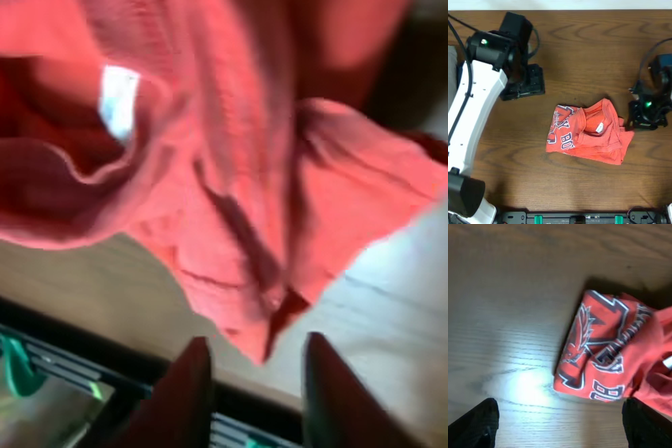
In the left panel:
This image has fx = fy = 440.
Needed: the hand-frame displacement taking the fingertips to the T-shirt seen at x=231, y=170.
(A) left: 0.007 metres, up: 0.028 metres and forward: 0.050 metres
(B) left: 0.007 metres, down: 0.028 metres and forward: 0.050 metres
A

